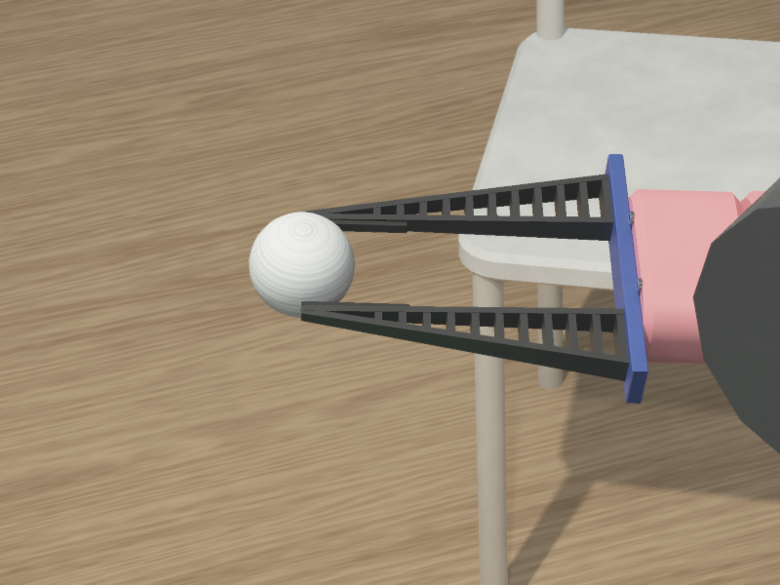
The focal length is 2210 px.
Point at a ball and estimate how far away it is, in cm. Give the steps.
Position in the image: (300, 262)
Endpoints: (253, 282), (349, 242)
Apparent size = √((349 - 253)² + (282 - 242)²) = 104 px
Actual size ≈ 3.9 cm
Depth = focal length × actual size / apparent size = 2210 × 3.9 / 104 = 82.9 cm
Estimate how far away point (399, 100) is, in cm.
306.8
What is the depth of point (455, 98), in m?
3.07
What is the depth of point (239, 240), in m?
2.81
